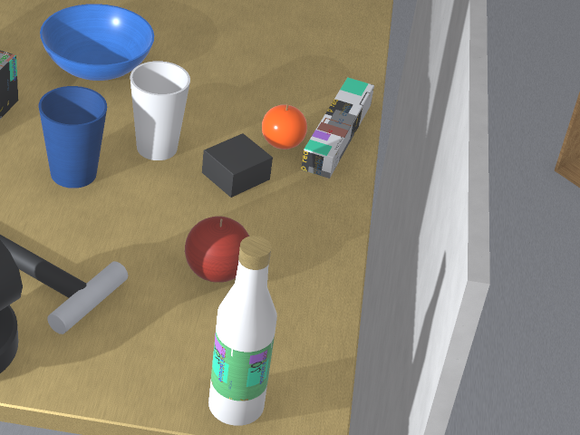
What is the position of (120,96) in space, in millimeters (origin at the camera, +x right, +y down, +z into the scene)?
(-238, -170, 1708)

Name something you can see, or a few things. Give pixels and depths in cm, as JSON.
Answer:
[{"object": "cup", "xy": [159, 109], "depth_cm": 154.4}, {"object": "bottle", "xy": [244, 339], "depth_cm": 120.3}]

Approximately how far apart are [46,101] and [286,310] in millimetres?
401

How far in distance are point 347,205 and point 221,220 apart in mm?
234

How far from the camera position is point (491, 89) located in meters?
3.48

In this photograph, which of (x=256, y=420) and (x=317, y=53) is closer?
(x=256, y=420)

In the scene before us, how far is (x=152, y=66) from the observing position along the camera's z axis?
5.193 feet

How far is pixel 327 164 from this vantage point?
1.61 metres

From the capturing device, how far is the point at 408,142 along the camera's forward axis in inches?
82.91

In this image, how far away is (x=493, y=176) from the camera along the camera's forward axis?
317.5cm

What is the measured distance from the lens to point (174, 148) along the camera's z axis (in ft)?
5.29

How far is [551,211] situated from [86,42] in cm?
164.1

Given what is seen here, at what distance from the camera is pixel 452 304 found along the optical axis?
1.15 m

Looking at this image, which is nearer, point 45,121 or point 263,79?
point 45,121

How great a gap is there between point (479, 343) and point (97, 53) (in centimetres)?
128.2

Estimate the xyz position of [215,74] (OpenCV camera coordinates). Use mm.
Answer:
(-109, -208, 1774)

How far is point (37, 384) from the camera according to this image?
1.30m

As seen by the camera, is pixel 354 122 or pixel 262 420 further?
pixel 354 122
